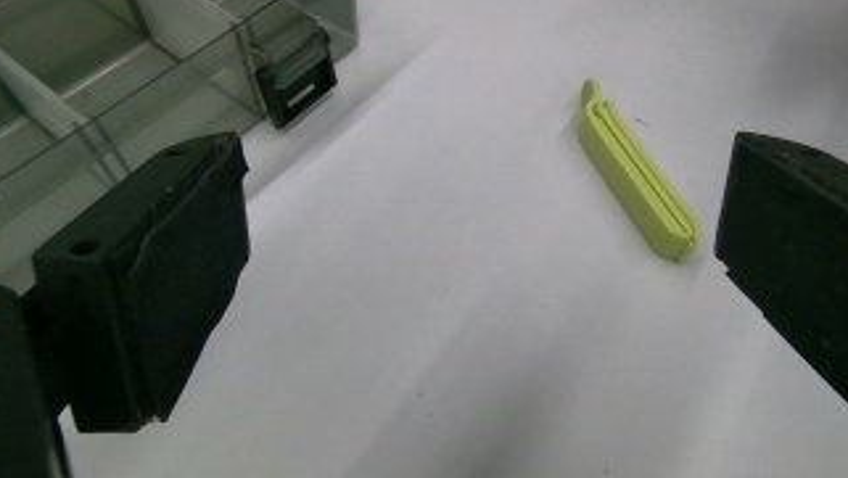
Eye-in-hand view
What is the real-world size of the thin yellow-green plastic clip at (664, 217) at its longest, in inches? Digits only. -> 2.3
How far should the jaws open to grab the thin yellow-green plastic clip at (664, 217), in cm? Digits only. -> 1.5
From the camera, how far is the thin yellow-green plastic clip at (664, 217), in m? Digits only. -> 0.161
